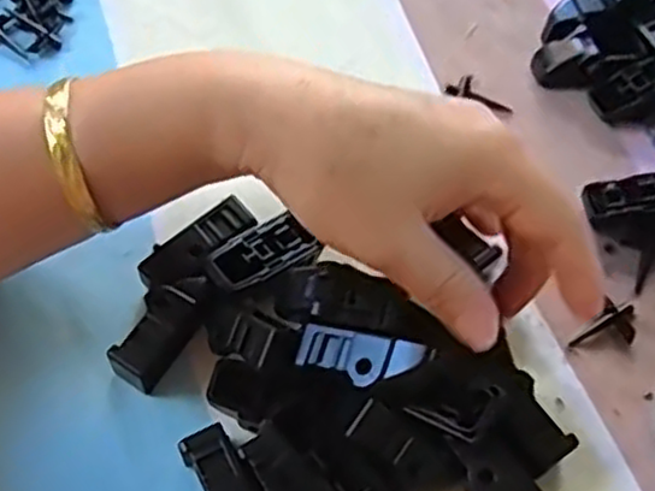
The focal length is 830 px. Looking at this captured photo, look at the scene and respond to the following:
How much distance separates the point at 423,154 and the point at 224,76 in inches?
2.55

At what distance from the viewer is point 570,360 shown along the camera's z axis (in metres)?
0.334

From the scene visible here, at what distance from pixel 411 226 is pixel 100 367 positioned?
0.454 ft

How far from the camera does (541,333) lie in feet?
1.104

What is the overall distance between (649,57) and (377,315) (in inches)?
7.62

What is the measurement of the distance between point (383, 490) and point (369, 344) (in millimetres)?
48

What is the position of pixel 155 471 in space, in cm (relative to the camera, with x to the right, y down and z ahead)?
(-6.5, 8.5, 30.3)

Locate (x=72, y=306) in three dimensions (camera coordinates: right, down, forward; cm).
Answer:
(-10.5, 2.5, 33.0)

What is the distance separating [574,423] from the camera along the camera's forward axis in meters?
0.320

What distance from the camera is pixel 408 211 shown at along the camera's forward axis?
0.263 m

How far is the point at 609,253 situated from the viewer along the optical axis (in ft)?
1.182

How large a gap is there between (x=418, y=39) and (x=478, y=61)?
31 mm

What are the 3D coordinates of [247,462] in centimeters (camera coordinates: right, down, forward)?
(-2.9, 7.7, 28.7)

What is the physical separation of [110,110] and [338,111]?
7.3cm

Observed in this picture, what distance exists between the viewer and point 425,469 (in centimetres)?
28.7

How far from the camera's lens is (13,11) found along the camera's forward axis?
39.8 cm

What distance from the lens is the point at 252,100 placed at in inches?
10.01

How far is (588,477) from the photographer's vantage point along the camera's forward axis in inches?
12.20
